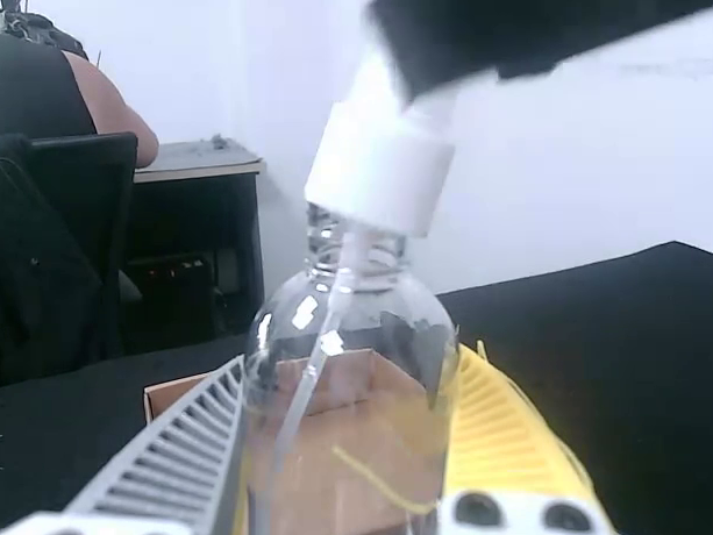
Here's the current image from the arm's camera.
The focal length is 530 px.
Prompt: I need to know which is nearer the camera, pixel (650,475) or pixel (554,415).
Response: pixel (650,475)

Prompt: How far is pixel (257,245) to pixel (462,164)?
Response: 85cm

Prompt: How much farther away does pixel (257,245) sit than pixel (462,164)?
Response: 59cm

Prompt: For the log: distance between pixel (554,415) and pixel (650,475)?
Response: 8cm

